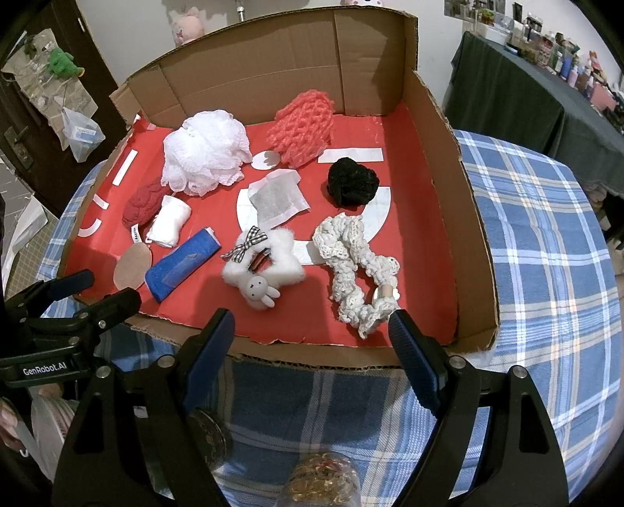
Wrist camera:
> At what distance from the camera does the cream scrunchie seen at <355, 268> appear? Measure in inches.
Roughly 6.1 in from the viewpoint.
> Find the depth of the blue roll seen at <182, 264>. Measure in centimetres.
It's 17.5 cm away.
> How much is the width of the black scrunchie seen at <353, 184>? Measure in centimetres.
Somewhere near 4.0 cm.
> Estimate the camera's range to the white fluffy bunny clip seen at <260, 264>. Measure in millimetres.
174 mm or so.
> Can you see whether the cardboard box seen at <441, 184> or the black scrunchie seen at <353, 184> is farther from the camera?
The black scrunchie, it's more distant.
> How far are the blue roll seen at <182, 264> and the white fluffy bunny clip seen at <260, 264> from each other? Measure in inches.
Looks like 2.6 in.
